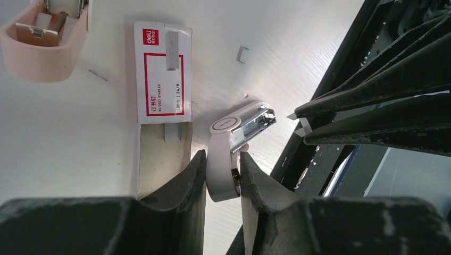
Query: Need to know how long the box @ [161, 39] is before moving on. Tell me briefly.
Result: 6.7 cm end to end.
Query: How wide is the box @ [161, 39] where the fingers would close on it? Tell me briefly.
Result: 3.7 cm, roughly.
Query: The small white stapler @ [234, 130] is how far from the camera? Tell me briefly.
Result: Around 16.7 cm.
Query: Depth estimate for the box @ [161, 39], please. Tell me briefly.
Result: Maybe 15.3 cm.
